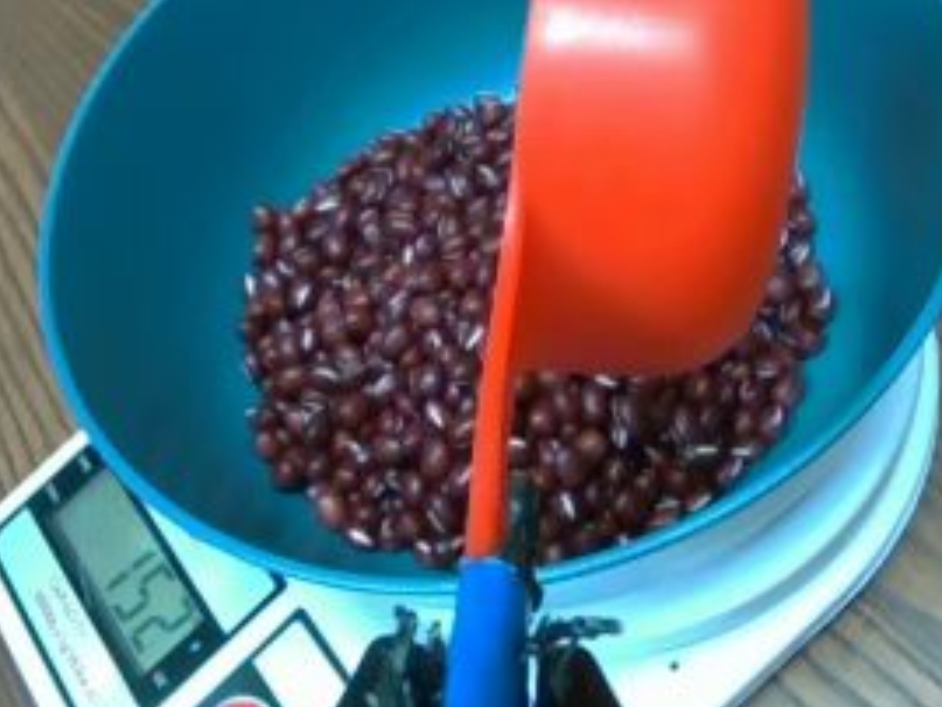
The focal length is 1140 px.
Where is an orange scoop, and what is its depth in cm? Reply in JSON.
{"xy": [660, 75], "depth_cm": 11.3}
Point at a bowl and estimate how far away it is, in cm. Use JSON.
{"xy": [334, 26], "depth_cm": 26.2}
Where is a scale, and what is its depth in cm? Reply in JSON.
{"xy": [187, 656], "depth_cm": 24.8}
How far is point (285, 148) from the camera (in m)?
0.265
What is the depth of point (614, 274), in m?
0.118
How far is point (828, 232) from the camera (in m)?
0.238
